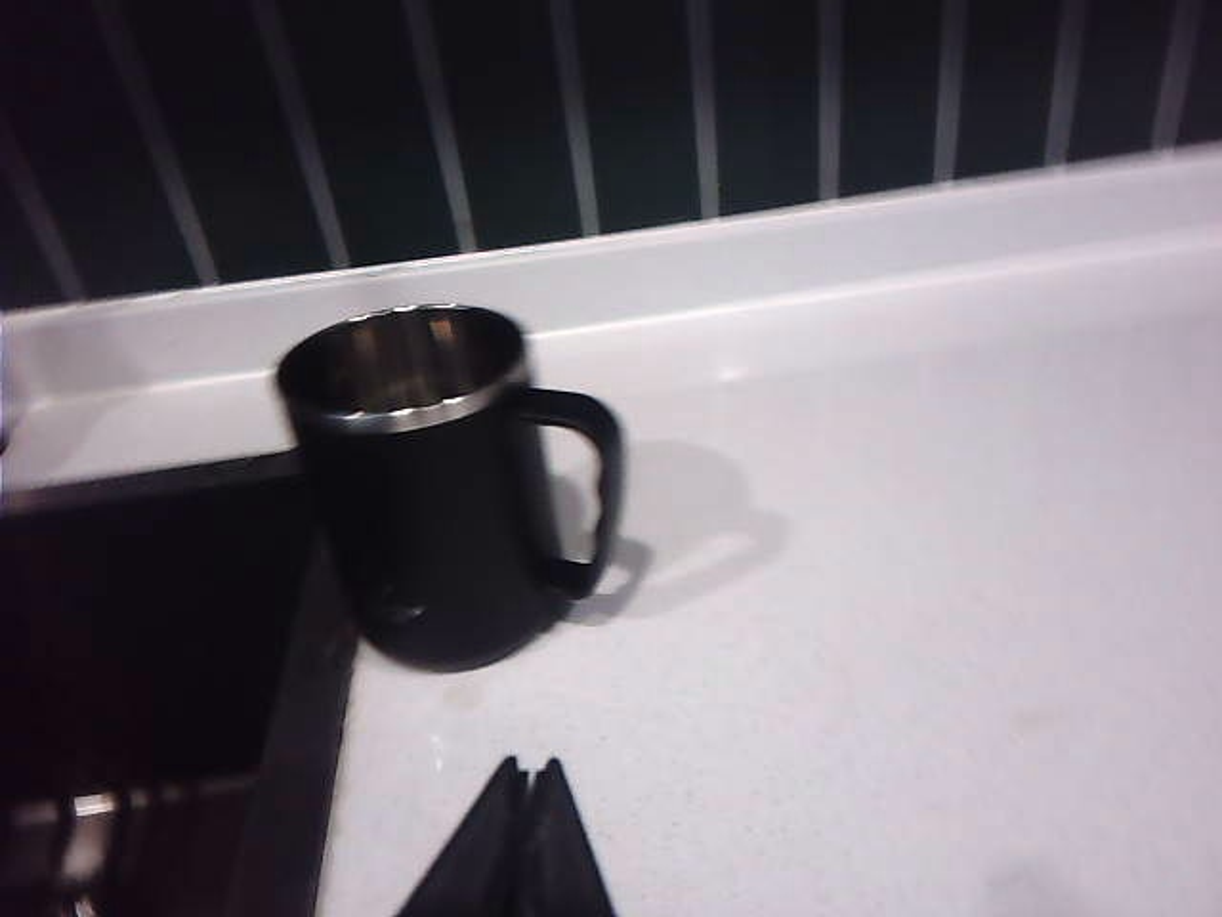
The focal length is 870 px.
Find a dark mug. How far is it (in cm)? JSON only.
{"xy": [417, 415], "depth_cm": 25.9}
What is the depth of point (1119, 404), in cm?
43.4
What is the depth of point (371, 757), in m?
0.29
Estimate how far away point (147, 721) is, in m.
0.49
